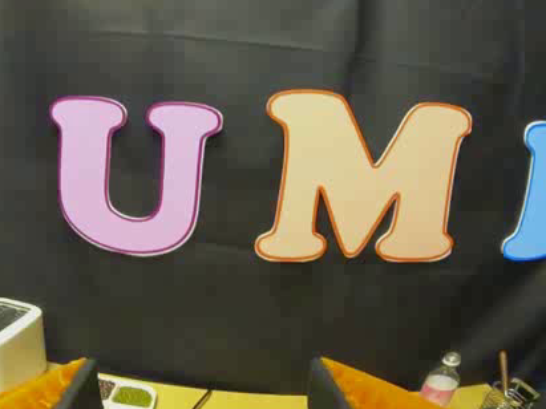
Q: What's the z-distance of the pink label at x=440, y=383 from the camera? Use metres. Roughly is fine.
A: It's roughly 0.59 m from the lens.
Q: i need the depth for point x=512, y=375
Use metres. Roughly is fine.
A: The depth is 0.75 m.
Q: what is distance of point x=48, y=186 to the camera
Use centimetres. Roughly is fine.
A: Close to 66 cm.
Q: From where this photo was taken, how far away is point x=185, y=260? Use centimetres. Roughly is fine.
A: Around 69 cm.
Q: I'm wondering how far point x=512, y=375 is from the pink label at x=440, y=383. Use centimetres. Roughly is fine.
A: Around 33 cm.
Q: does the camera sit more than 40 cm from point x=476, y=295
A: yes
